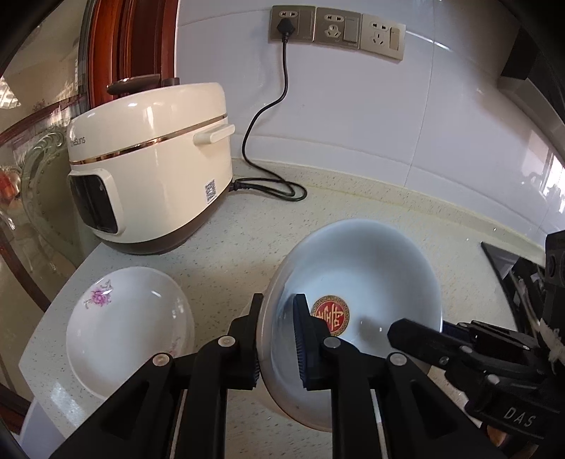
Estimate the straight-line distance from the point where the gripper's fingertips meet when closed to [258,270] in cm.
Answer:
13.3

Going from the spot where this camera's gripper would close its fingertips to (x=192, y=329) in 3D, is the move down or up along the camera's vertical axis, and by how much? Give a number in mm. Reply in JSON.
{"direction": "down", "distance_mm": 42}

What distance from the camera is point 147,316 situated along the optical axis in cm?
18.5

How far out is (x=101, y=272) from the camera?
0.232m

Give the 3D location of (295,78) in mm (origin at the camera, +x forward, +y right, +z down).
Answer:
(317, 31, -298)

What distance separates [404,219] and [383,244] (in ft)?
1.041

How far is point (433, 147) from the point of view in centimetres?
32.4

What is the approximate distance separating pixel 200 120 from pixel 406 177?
0.396 metres

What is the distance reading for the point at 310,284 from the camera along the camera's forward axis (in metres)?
0.136

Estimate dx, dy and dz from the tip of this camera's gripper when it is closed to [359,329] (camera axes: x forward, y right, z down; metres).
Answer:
(0.006, 0.056, 0.026)

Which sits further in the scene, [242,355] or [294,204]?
[294,204]

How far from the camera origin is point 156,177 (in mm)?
194

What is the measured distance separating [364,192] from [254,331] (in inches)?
16.18

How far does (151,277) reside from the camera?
195 mm

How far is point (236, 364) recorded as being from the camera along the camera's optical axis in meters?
0.068

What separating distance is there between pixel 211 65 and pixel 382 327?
0.502 m

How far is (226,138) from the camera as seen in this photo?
11.59 inches

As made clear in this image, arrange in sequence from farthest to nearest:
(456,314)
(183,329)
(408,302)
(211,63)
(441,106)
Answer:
(211,63)
(441,106)
(456,314)
(183,329)
(408,302)

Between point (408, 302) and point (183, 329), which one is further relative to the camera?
point (183, 329)

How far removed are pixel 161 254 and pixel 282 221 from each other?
18.8 centimetres

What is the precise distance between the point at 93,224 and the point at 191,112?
0.187 meters

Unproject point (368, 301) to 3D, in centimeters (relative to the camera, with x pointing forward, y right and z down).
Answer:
(13.5, 6.1, 4.1)

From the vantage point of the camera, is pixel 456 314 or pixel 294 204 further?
pixel 294 204

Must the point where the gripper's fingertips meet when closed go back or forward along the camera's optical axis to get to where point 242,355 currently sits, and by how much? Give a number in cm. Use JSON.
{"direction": "back", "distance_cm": 5.9}

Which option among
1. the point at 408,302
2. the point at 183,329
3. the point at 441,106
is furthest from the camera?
the point at 441,106

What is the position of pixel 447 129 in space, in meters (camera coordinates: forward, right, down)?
(0.288, 0.333, -0.220)

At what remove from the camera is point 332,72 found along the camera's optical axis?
293 millimetres
